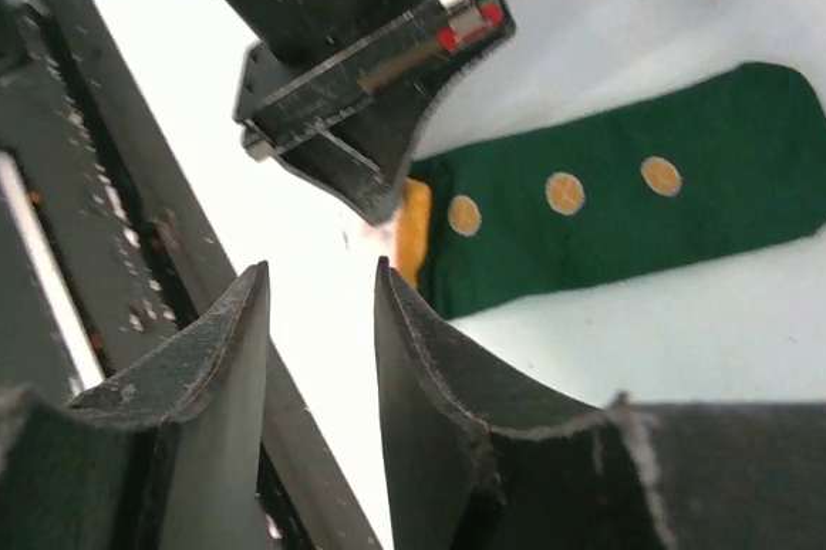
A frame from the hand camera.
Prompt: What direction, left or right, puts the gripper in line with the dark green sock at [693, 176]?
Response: Right

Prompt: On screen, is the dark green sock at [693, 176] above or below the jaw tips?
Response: Above

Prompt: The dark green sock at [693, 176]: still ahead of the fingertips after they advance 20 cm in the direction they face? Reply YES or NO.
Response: NO

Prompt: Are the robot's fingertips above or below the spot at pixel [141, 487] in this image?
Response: Above

